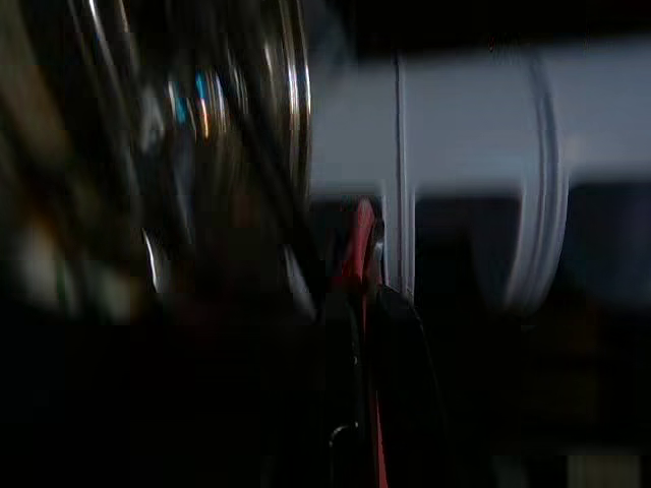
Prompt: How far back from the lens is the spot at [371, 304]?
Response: ~3.5 inches.

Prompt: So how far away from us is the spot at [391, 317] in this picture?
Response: ~3.1 inches.

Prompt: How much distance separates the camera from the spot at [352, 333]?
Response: ~3.1 inches.

